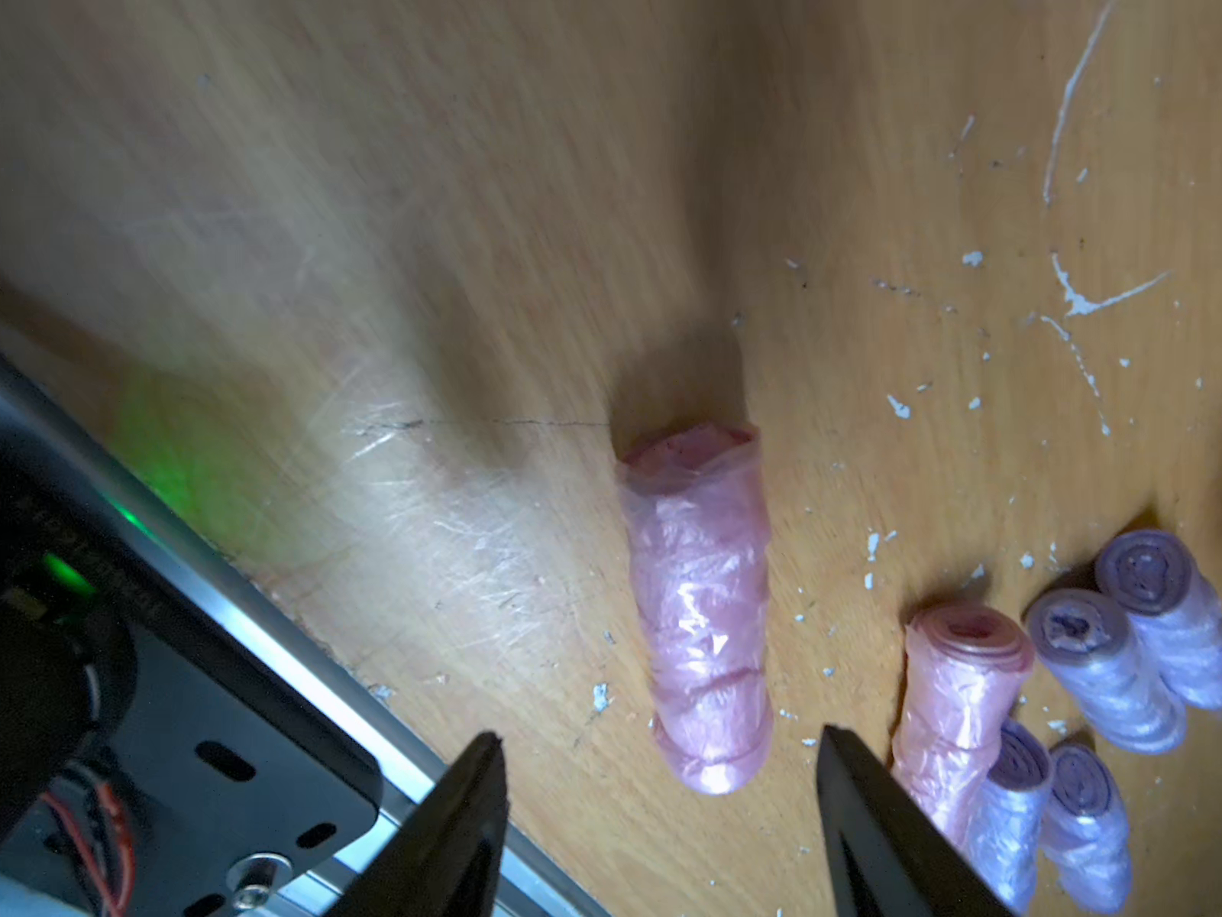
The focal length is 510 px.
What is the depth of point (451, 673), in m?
0.157
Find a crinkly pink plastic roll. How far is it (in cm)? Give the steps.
Position in the image: (699, 620)
Endpoints: (685, 430), (727, 793)
Apparent span = √((727 − 685)² + (793 − 430)²) = 365 px
Real span ≈ 10.6 cm
Distance from the camera = focal length × real span ÷ apparent span = 510 × 10.6 ÷ 365 = 14.8 cm
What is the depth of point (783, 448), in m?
0.162
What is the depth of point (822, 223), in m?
0.139
